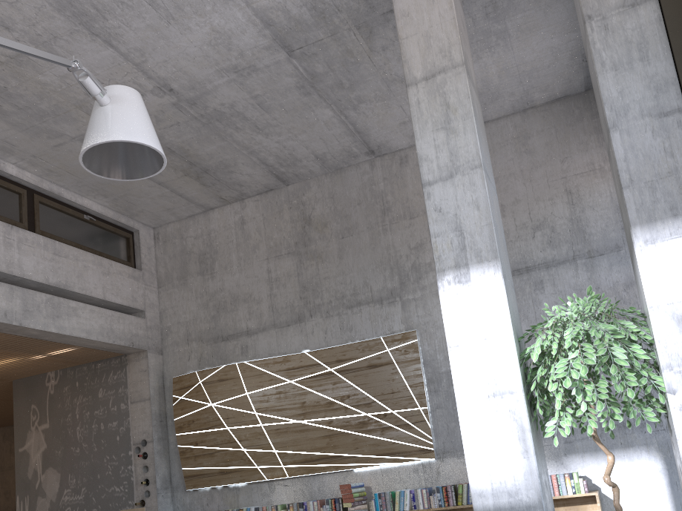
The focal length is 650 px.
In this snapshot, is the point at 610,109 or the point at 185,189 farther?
the point at 185,189

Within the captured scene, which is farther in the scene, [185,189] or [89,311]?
[185,189]

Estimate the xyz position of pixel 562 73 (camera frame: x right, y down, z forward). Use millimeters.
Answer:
(2339, -1898, 7247)

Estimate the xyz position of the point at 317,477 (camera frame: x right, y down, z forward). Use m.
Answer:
(-0.28, 2.70, 7.66)

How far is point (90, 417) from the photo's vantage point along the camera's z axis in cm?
884

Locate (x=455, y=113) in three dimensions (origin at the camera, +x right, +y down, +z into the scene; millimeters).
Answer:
(741, -907, 4413)

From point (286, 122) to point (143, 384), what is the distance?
3.99 metres

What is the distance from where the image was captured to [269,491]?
785 cm

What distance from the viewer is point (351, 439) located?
755 centimetres

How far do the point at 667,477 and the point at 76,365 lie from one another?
24.9 ft

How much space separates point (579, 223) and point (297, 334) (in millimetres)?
3577

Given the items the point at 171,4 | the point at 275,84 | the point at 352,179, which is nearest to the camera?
the point at 171,4

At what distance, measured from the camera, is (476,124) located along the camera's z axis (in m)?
4.40

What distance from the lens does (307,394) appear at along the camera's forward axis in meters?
7.89

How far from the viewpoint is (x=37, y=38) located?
225 inches

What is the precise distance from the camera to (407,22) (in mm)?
4737

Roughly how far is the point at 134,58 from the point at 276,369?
12.7 ft

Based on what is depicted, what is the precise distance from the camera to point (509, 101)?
7636 millimetres

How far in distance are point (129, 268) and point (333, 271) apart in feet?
9.33

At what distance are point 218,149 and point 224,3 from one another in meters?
2.35

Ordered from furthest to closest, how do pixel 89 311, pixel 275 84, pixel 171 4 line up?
pixel 89 311, pixel 275 84, pixel 171 4

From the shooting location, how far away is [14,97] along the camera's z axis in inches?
251

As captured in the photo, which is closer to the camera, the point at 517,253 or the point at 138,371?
the point at 517,253
